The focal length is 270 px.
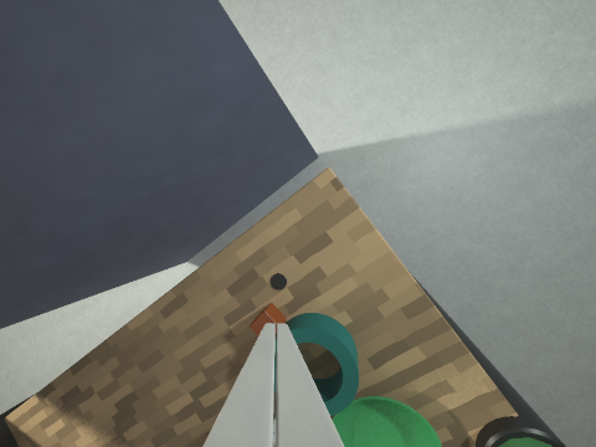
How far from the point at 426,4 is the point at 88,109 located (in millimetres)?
1315

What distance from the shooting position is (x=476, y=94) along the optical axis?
1.104m

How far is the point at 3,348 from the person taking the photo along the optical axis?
5.417 feet

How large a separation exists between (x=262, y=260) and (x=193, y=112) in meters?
0.240

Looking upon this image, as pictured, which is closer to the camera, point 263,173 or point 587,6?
point 263,173

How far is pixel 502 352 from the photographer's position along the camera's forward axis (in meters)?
1.154

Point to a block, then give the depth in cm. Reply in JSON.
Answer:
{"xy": [267, 317], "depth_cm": 35.6}

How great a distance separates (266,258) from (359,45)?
1.139 metres

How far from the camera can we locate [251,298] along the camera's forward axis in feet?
1.296

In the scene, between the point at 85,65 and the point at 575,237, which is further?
the point at 575,237

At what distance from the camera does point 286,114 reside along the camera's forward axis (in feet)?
2.011

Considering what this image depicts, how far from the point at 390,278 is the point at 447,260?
93.4 centimetres

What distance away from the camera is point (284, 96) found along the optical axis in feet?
4.015

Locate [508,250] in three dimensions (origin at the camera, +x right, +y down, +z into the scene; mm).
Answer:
(787, 99, 1125)

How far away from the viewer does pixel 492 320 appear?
1152 mm

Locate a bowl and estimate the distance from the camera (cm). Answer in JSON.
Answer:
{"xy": [384, 425], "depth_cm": 37.1}

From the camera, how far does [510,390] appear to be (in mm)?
400

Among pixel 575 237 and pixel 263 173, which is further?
pixel 575 237

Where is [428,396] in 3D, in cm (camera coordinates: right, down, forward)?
(16.1, 21.7, 36.3)

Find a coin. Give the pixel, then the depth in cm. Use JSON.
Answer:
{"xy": [278, 281], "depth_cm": 38.4}
